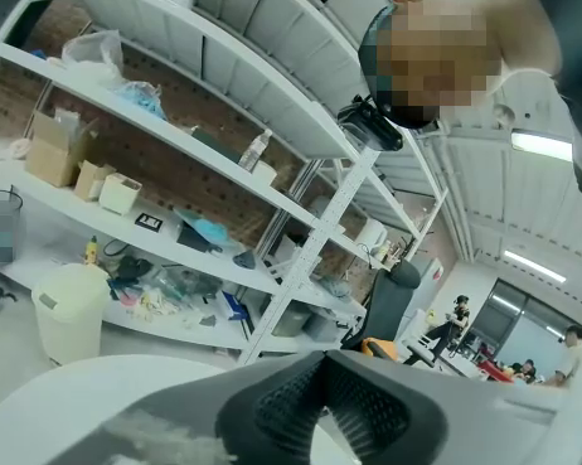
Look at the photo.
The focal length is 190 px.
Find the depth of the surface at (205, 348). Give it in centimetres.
It's about 98.7 centimetres away.
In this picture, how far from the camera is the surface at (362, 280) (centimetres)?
The camera is 211.1 centimetres from the surface at (362, 280).
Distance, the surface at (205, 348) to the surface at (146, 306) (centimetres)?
About 42.4 centimetres.
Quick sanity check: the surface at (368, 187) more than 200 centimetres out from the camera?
No
